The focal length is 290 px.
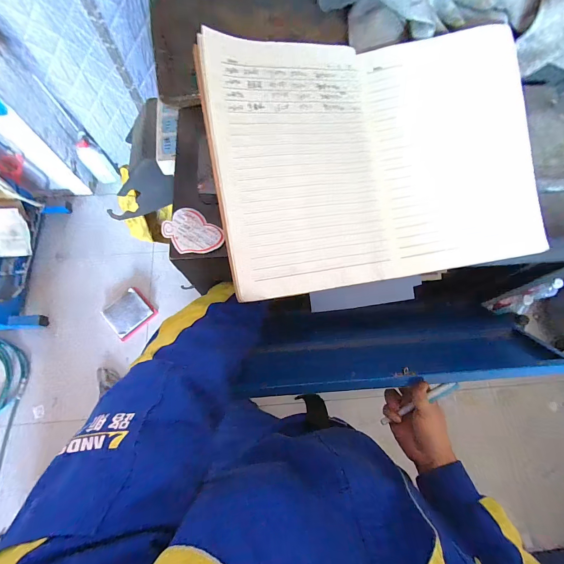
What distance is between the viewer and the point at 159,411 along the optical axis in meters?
0.229

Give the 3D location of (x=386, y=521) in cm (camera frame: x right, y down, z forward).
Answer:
(7.6, 17.3, 20.5)

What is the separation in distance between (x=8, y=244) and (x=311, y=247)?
167.9cm

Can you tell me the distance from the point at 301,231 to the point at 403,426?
13.80 inches

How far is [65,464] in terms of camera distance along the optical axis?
0.660 feet

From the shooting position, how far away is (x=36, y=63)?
110.1cm

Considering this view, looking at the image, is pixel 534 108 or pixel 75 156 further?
pixel 75 156

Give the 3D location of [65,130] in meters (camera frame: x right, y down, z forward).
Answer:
(-0.999, -0.697, 1.409)

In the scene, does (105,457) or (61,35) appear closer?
(105,457)

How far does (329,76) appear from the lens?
0.319 metres

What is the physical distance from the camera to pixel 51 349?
1.510 metres

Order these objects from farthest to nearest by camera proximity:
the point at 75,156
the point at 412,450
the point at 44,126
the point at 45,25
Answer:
the point at 75,156
the point at 44,126
the point at 45,25
the point at 412,450

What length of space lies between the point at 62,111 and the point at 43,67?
0.850 ft

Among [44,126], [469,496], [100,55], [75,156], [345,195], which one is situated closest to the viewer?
[345,195]

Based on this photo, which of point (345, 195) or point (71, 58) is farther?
point (71, 58)

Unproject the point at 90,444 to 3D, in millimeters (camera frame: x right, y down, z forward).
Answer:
(-136, 116, 208)

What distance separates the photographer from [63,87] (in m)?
1.207

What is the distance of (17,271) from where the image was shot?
4.753 ft

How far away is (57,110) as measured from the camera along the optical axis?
133.8 cm

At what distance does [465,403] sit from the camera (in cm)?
130.2

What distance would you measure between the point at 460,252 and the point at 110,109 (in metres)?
1.532

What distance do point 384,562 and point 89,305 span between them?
1834 mm
